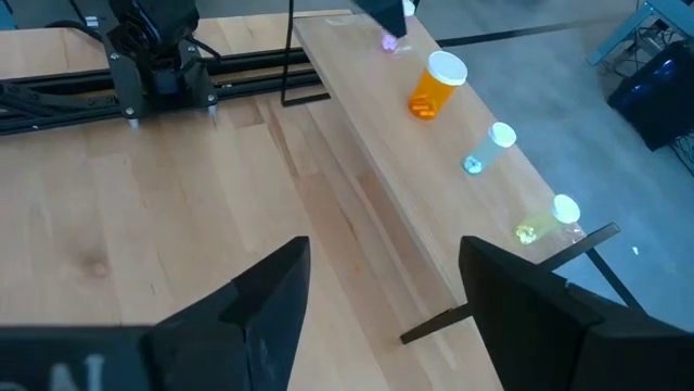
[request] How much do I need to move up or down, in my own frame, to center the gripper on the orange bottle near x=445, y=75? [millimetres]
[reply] 42 mm up
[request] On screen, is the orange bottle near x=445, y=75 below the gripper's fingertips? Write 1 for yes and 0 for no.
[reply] 0
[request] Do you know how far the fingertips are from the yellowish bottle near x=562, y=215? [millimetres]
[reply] 282 mm
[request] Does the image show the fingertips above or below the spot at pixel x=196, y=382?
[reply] above
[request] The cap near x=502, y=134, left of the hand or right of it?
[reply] right
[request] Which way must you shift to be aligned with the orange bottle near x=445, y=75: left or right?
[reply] right
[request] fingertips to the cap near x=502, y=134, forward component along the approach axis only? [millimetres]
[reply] 255 mm
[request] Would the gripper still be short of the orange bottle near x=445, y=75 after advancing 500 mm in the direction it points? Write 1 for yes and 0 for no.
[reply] 0
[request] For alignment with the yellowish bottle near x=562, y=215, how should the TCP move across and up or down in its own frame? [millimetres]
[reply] 187 mm right, 76 mm down
